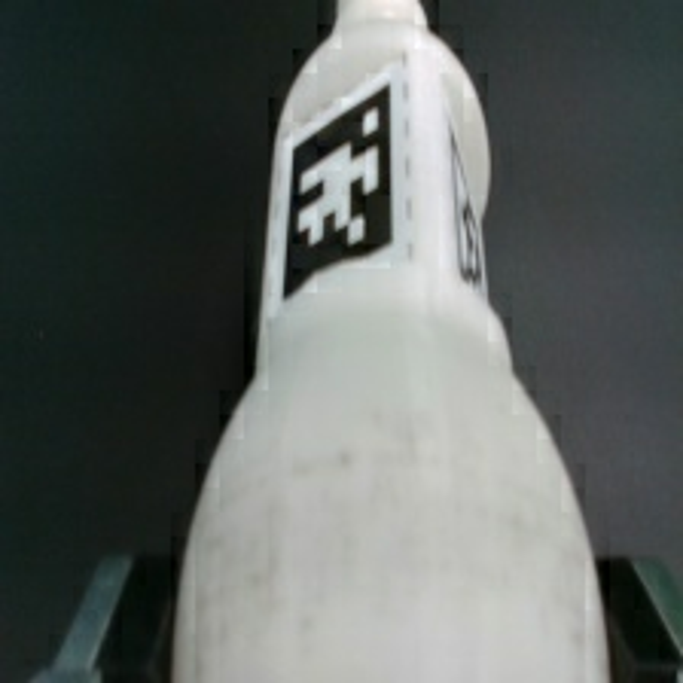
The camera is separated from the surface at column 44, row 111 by 0.144 metres.
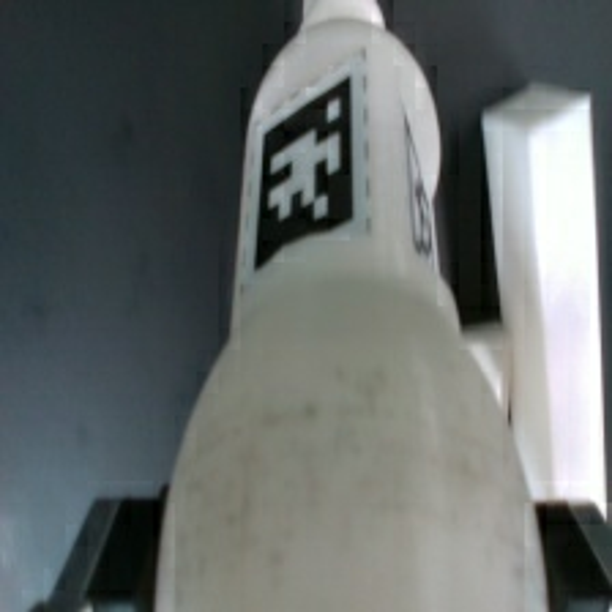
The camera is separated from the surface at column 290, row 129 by 0.101 metres.
